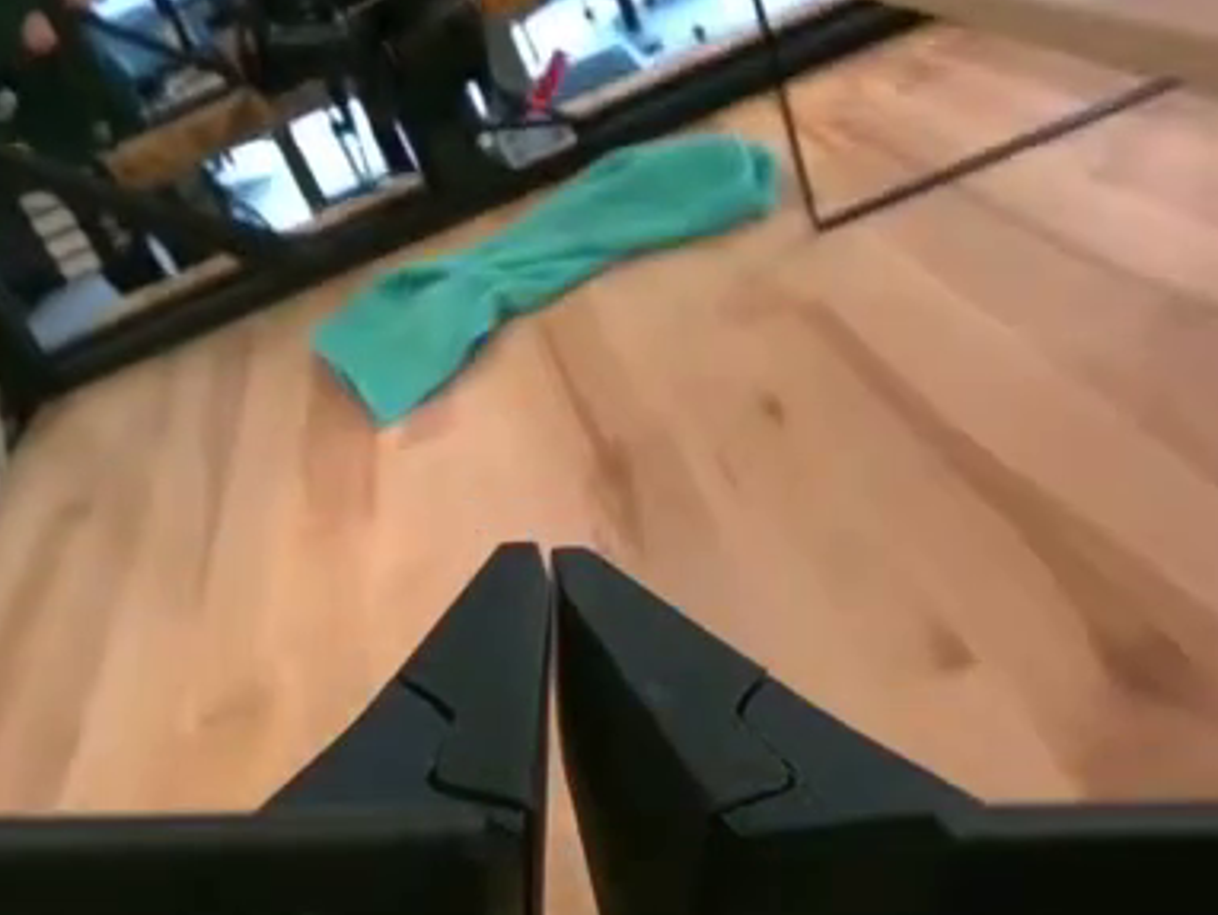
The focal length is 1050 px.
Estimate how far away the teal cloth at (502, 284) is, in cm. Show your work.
True span: about 26.2 cm
Edges: (342, 375), (750, 145)
Span in the image = sqrt((750 - 342)^2 + (375 - 145)^2) = 468 px
Depth = focal length * true span / span in the image = 1050 * 26.2 / 468 = 58.8 cm
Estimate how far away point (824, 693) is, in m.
0.293
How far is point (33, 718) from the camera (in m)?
0.440
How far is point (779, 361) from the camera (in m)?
0.442
